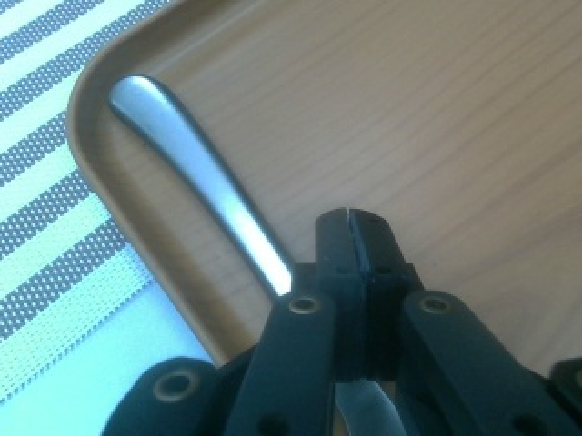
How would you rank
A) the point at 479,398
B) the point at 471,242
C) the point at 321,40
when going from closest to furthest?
the point at 479,398, the point at 471,242, the point at 321,40

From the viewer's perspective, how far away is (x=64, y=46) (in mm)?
150

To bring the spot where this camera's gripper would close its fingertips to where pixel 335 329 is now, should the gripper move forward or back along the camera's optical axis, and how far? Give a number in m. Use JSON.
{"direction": "back", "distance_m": 0.048}

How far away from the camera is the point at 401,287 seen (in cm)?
7.7

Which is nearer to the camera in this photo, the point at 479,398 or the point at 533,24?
the point at 479,398

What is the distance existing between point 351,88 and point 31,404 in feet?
0.44

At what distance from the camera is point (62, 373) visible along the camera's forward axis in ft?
0.38

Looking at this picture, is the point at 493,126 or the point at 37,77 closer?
the point at 493,126

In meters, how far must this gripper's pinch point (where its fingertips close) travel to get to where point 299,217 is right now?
0.02

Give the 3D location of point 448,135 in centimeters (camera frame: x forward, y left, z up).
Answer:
(12.5, -5.1, 2.7)

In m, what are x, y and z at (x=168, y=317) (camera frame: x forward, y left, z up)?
(0.118, 0.036, -0.029)

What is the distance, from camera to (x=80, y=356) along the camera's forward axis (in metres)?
0.12

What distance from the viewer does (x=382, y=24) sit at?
0.14 m

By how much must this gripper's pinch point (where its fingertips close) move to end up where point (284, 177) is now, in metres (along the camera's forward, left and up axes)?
(0.012, 0.017, 0.020)

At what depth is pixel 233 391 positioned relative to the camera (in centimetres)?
6.2

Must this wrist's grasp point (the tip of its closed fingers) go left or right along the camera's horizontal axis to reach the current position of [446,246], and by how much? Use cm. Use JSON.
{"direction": "right", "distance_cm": 3.1}

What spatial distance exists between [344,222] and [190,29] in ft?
0.31

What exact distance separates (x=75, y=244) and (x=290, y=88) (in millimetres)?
85

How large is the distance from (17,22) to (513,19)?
185 mm

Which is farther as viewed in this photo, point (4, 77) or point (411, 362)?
point (4, 77)

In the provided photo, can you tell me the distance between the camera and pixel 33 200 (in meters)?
0.13

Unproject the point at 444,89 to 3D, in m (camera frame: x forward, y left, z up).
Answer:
(0.130, -0.052, 0.043)

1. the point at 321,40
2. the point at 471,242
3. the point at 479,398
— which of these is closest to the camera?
the point at 479,398

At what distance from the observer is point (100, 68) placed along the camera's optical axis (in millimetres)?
131

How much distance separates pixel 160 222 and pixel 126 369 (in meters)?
0.04

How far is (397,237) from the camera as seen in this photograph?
0.383 feet
